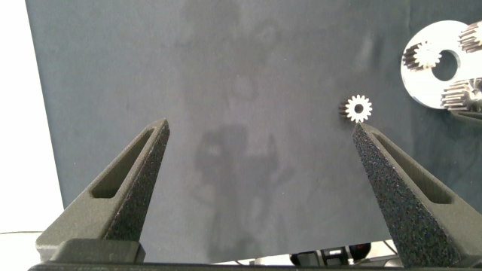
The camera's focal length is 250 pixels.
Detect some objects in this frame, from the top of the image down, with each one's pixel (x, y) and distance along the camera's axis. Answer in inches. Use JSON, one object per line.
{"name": "small silver gear", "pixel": [422, 56], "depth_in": 15.0}
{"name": "round metal plate", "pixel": [423, 86], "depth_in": 15.6}
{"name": "small silver gear", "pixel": [462, 95], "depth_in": 14.7}
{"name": "small silver gear", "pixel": [358, 109], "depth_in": 15.2}

